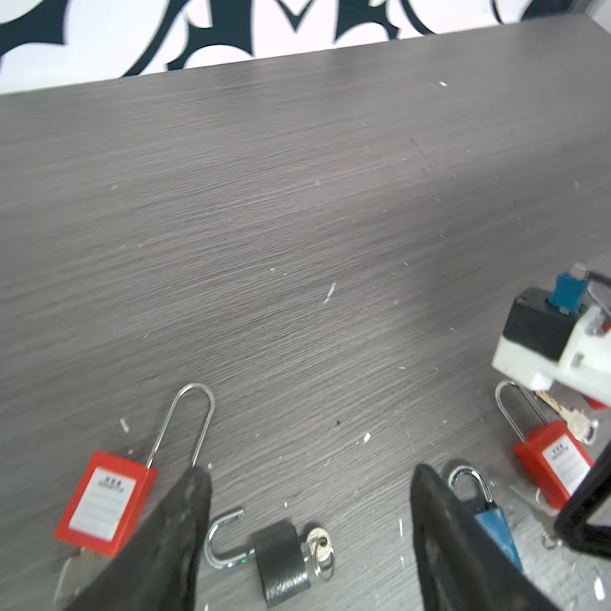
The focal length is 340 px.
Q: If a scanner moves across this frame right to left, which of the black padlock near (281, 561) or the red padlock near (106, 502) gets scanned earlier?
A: the black padlock
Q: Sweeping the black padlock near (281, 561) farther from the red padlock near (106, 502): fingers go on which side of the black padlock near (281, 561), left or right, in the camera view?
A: left
